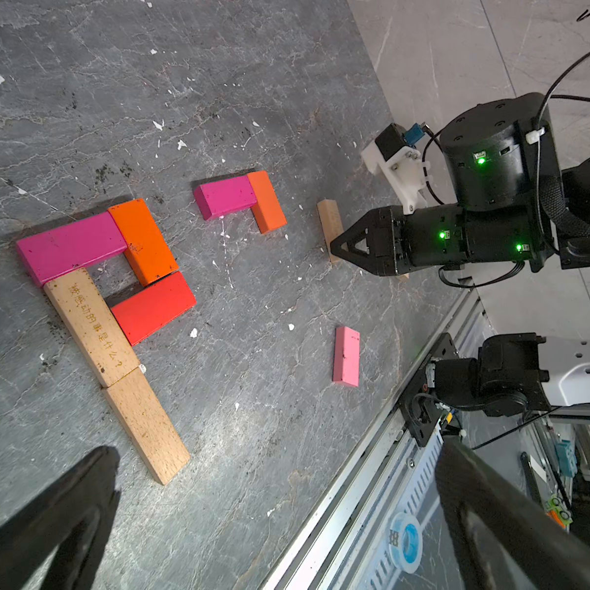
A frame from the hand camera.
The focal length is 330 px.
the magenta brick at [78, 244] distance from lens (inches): 8.7
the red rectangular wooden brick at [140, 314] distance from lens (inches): 9.3
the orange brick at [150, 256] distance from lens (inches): 9.9
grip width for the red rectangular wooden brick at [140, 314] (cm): 2.9
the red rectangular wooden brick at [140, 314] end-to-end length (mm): 56
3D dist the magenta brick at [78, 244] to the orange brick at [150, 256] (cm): 4.8
